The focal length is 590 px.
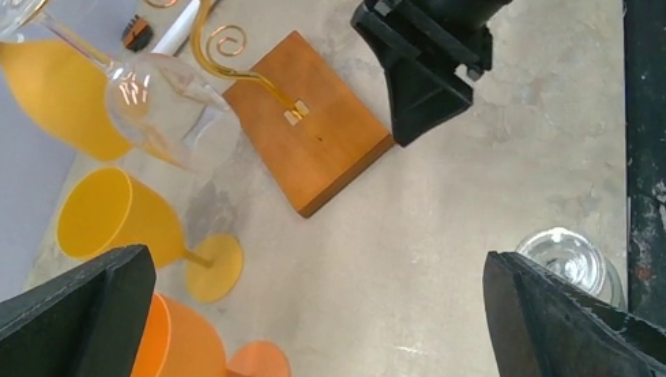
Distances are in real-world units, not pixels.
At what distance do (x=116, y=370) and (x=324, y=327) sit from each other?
1.363 feet

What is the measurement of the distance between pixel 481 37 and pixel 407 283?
0.224 m

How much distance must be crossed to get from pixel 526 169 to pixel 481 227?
65mm

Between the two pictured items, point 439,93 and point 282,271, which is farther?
point 282,271

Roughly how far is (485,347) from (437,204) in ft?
0.438

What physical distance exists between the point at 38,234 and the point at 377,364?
1.718 feet

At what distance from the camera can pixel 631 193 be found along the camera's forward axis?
0.458 meters

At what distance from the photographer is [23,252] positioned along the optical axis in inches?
30.19

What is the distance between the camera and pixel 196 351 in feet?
1.386

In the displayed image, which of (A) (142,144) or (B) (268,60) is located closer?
(A) (142,144)

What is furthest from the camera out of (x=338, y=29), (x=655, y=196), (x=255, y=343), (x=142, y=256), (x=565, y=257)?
(x=338, y=29)

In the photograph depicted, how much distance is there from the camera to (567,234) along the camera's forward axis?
361 millimetres

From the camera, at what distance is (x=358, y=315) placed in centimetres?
52.1

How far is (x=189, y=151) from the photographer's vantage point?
1.371ft

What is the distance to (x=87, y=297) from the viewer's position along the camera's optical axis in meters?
0.113

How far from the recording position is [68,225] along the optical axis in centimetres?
50.4

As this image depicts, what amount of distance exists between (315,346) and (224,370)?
0.095 meters

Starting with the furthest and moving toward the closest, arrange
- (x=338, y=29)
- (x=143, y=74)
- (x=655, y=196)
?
(x=338, y=29) → (x=655, y=196) → (x=143, y=74)

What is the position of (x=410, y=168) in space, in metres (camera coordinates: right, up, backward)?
(0.075, 0.020, -0.560)

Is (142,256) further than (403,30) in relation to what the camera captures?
No

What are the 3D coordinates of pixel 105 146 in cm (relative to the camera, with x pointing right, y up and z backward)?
(-18.0, 3.4, -46.6)

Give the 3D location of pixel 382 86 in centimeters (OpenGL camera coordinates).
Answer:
(5.3, 10.9, -62.0)

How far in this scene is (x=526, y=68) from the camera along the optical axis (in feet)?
1.791
